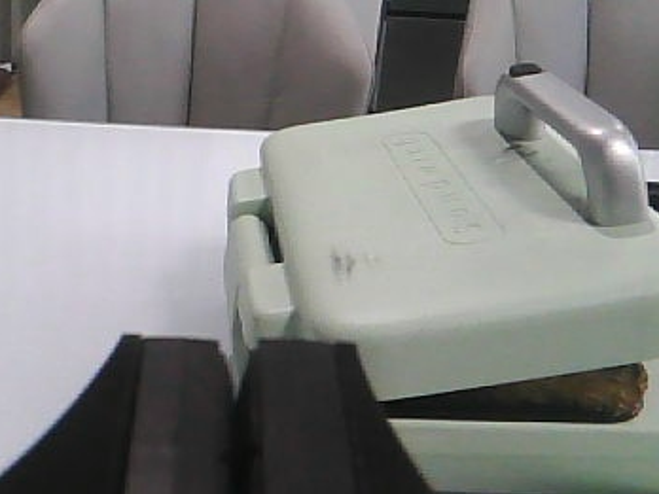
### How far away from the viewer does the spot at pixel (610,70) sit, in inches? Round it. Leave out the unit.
56

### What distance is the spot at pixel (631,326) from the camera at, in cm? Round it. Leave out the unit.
37

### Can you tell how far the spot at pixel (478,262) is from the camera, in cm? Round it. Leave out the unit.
40

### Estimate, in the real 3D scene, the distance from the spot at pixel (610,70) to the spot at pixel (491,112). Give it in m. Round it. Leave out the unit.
0.96

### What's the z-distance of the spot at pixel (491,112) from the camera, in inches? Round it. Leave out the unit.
22

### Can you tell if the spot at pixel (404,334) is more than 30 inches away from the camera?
no

